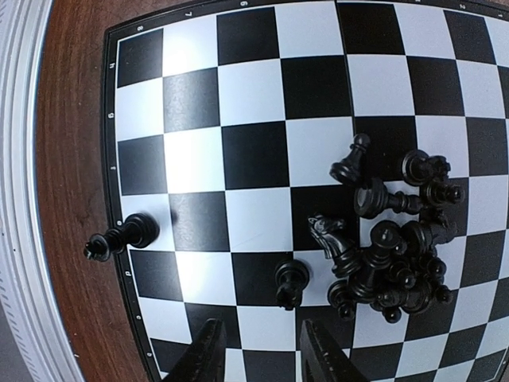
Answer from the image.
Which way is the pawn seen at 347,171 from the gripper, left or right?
Right
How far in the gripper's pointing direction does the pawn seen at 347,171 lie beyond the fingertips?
1.6 in
